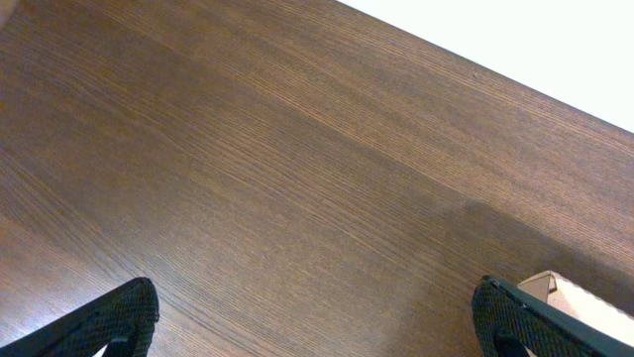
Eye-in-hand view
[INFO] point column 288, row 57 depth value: 39.8 cm.
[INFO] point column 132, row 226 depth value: 38.1 cm.
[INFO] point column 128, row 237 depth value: 37.9 cm.
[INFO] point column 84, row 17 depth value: 42.2 cm.
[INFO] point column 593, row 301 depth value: 28.2 cm.
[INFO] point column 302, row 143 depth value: 38.3 cm.
